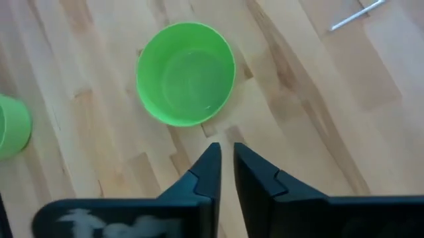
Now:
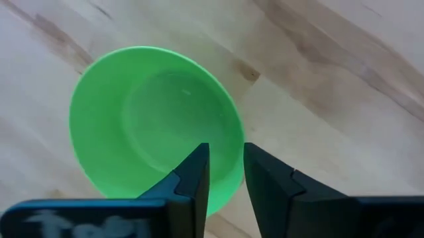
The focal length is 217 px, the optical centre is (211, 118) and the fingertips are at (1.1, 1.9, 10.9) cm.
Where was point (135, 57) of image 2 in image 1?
[196, 31]
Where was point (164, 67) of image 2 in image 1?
[205, 48]
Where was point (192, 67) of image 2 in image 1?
[223, 53]
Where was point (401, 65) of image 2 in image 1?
[322, 104]
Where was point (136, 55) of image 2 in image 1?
[197, 29]
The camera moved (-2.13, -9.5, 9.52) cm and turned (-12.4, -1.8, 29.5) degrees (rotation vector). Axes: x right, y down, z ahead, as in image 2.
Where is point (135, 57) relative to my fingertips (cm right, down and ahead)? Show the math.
Match in image 1: (196, 31)
Lens distortion: small
With the camera's turn undone = (196, 31) rotated by (12.4, 1.8, -29.5) degrees = (143, -7)
Disparity in y = -7 - 57 = -64 px
Pixels from centre = -7 - 118 = -125 px
Depth = (focal length * move down - pixels from centre * move ahead) / disparity = (217 * (-9.5) - (-125) * 9.52) / (-64) = (-2061.5 - (-1190)) / (-64) = -871.5 / (-64) = 13.6 cm
Right of the camera = (x - centre x) * depth / focal length = (135 - 211) * 13.6 / 217 = -4.8 cm
Down from the camera = (y - centre y) * depth / focal length = (57 - 118) * 13.6 / 217 = -3.8 cm
From the fingertips = (right, down, depth) - fingertips = (-4.8, -3.8, 13.6) - (1.1, 1.9, 10.9) = (-5.9, -5.7, 2.7) cm
Would the fingertips close on that exact spot? no
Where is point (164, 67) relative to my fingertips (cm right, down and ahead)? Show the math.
Match in image 1: (205, 48)
Lens distortion: small
With the camera's turn undone = (205, 48) rotated by (12.4, 1.8, -29.5) degrees = (162, 6)
Disparity in y = 6 - 67 = -61 px
Pixels from centre = 6 - 118 = -112 px
Depth = (focal length * move down - pixels from centre * move ahead) / disparity = (217 * (-9.5) - (-112) * 9.52) / (-61) = (-2061.5 - (-1066.24)) / (-61) = -995.26 / (-61) = 16.3 cm
Right of the camera = (x - centre x) * depth / focal length = (164 - 211) * 16.3 / 217 = -3.5 cm
Down from the camera = (y - centre y) * depth / focal length = (67 - 118) * 16.3 / 217 = -3.8 cm
From the fingertips = (right, down, depth) - fingertips = (-3.5, -3.8, 16.3) - (1.1, 1.9, 10.9) = (-4.6, -5.7, 5.4) cm
Would the fingertips close on that exact spot? no
